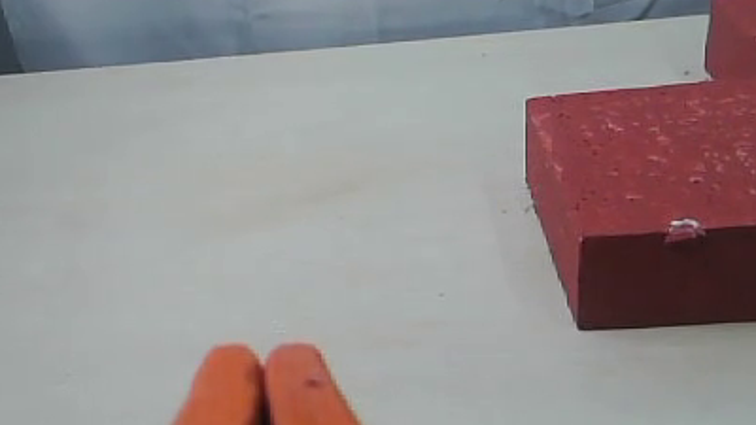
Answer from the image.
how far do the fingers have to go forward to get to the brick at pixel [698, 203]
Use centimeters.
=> 24.7 centimeters
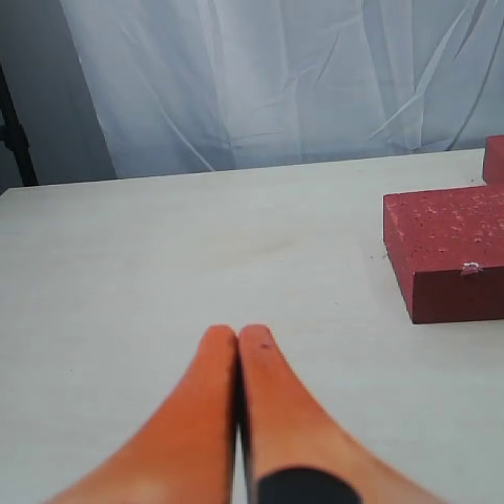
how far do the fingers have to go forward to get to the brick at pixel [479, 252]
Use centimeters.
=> 24.6 centimeters
